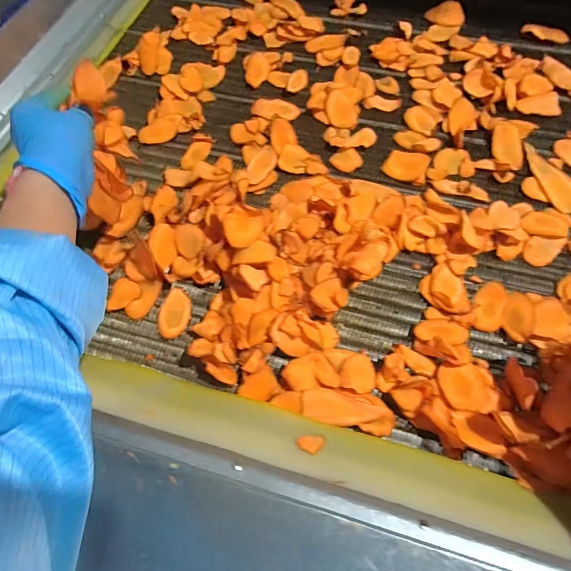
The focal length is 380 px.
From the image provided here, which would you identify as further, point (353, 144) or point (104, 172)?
point (353, 144)

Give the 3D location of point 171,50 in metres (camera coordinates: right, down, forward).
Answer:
(-0.192, -0.398, 0.656)

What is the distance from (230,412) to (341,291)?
0.588 feet

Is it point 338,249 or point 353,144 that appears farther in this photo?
point 353,144

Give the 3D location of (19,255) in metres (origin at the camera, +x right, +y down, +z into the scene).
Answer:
(-0.175, -0.019, 0.254)

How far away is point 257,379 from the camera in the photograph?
403 mm

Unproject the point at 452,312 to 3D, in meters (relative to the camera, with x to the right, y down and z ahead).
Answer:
(0.186, 0.030, 0.420)

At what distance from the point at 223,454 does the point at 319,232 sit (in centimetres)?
26.7

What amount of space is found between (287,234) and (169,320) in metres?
0.172

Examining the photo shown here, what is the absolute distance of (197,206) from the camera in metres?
0.494

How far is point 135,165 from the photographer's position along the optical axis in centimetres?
54.3

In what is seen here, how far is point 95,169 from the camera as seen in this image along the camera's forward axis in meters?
0.377

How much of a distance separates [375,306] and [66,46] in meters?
0.633

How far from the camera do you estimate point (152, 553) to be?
0.310 metres

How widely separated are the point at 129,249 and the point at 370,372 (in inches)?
12.87

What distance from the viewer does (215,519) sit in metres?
0.317

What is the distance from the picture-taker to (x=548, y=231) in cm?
46.9

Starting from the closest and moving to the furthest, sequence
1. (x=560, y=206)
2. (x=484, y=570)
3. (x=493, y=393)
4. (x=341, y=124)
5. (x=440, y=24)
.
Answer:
(x=484, y=570) → (x=493, y=393) → (x=560, y=206) → (x=341, y=124) → (x=440, y=24)

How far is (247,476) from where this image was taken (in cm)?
32.6

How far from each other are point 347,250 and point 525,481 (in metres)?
0.279

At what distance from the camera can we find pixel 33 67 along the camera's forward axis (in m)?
0.585

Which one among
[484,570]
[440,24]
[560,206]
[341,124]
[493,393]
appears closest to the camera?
[484,570]

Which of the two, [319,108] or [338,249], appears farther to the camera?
[319,108]
